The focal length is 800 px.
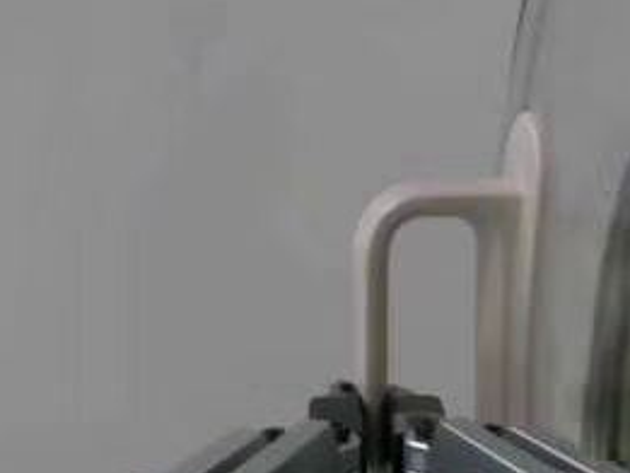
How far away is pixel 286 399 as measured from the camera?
53.9cm

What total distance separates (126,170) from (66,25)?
0.350 feet

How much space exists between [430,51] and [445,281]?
0.154m

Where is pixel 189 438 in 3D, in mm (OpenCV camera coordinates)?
(-85, 136, 541)

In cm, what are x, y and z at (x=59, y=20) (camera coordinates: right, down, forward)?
(-17.4, -14.6, 53.7)

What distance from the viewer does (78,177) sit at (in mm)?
539

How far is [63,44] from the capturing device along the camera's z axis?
0.537 meters

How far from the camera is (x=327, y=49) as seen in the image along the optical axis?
53.0cm

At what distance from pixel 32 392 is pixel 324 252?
0.220 m

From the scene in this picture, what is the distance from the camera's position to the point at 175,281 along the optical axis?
0.538 meters

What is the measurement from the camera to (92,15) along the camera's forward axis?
536mm

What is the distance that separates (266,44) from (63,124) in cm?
14.8

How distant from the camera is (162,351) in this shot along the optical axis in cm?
54.0

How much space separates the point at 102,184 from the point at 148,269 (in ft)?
0.213

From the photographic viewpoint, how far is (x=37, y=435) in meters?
0.545

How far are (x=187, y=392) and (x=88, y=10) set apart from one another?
266 mm

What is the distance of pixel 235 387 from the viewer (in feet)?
1.769

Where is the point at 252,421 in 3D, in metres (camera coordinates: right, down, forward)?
(-0.042, 0.124, 0.540)
